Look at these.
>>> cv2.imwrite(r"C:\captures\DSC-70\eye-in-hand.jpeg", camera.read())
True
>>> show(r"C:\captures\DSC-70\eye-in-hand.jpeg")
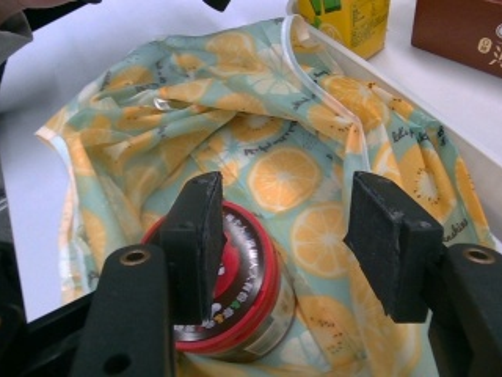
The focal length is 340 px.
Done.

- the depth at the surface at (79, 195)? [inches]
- approx. 7.1 in
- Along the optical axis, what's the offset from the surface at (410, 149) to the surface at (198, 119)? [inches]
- approx. 2.3 in
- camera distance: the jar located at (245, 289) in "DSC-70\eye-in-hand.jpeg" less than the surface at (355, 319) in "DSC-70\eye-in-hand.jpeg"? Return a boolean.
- true
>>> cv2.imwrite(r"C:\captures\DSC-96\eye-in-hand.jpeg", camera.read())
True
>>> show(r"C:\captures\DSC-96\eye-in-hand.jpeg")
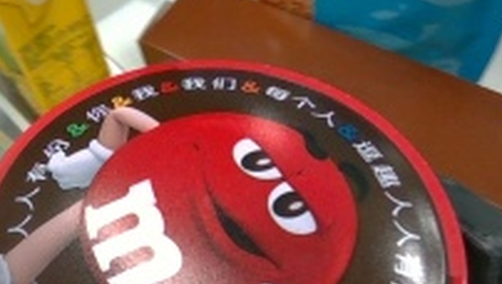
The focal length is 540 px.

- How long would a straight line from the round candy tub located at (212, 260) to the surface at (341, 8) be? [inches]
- approx. 7.8 in
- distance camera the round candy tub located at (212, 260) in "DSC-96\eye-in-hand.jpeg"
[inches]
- approx. 2.8 in
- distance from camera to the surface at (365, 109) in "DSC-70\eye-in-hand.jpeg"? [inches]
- approx. 6.5 in
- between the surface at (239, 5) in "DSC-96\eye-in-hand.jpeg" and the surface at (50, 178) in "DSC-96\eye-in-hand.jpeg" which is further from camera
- the surface at (239, 5) in "DSC-96\eye-in-hand.jpeg"
